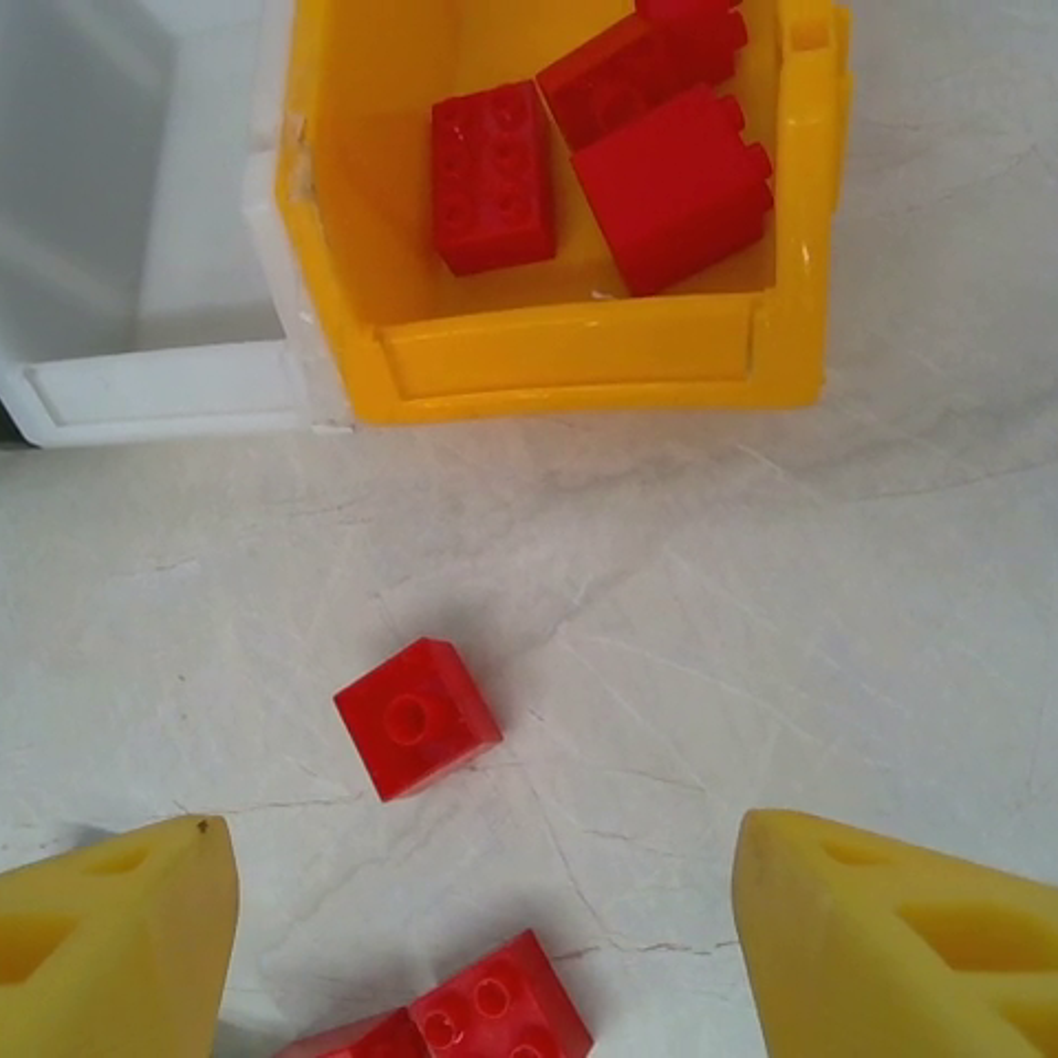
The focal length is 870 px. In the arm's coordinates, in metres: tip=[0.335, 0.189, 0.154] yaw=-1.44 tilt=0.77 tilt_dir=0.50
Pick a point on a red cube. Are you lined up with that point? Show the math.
Red cube: pixel (677, 188)
Spot straight below the gripper: (663, 795)
Offset right in the image: about 0.018 m
Offset up in the image: about 0.147 m
Image right, in the arm's axes = (cos(yaw), sin(yaw)) = (cos(-1.44), sin(-1.44)) = (0.130, -0.991)
Image up, in the arm's axes = (-sin(yaw), cos(yaw)) = (0.991, 0.130)
Move = offset right * image right + offset up * image up = 0.018 * (0.130, -0.991) + 0.147 * (0.991, 0.130) = (0.148, 0.001) m
Goal = tip + move = (0.335, 0.189) + (0.148, 0.001) = (0.483, 0.190) m
Distance to move = sqrt(0.148^2 + 0.001^2) = 0.148 m
Lined up (within 0.02 m)? 0.148 >= 0.02, so no
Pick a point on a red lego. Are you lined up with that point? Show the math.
Red lego: pixel (417, 717)
Spot straight below the gripper: (663, 795)
Offset right in the image: about -0.060 m
Offset up in the image: about 0.021 m
Image right, in the arm's axes = (cos(yaw), sin(yaw)) = (cos(-1.44), sin(-1.44)) = (0.130, -0.991)
Image up, in the arm's axes = (-sin(yaw), cos(yaw)) = (0.991, 0.130)
Move = offset right * image right + offset up * image up = -0.060 * (0.130, -0.991) + 0.021 * (0.991, 0.130) = (0.013, 0.062) m
Goal = tip + move = (0.335, 0.189) + (0.013, 0.062) = (0.348, 0.251) m
Distance to move = sqrt(0.013^2 + 0.062^2) = 0.063 m
Lined up (within 0.02 m)? 0.063 >= 0.02, so no
